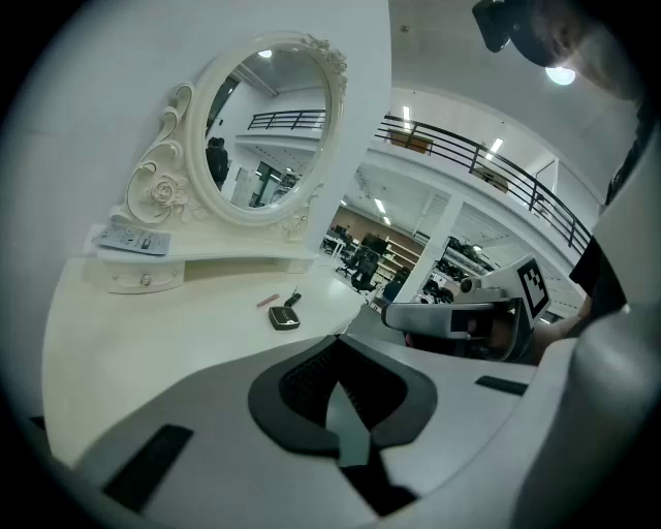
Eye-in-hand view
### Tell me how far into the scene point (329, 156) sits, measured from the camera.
The distance between the lens and point (329, 156) is 613 mm.

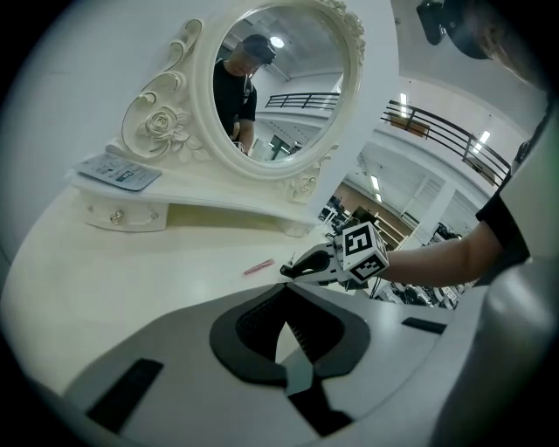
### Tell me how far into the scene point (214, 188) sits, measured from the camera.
The distance between the lens and point (214, 188) is 311 mm.

